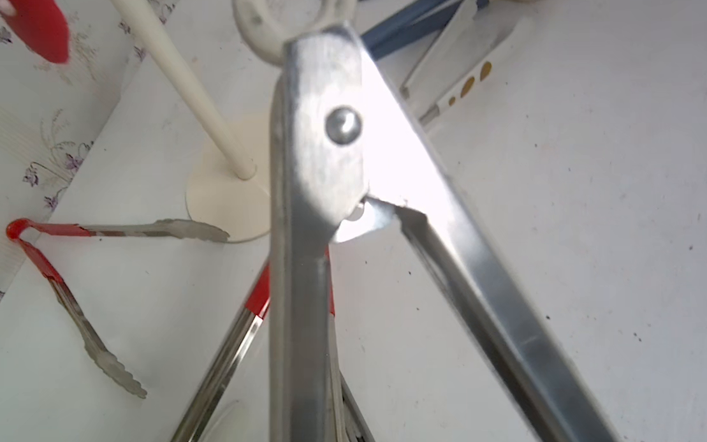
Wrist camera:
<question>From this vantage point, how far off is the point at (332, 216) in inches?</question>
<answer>2.8</answer>
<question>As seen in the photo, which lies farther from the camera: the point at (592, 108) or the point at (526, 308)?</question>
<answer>point at (592, 108)</answer>
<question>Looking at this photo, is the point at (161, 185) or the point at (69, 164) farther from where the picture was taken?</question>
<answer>point at (69, 164)</answer>
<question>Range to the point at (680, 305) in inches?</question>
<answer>11.2</answer>
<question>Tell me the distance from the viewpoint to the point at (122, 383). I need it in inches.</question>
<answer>12.6</answer>
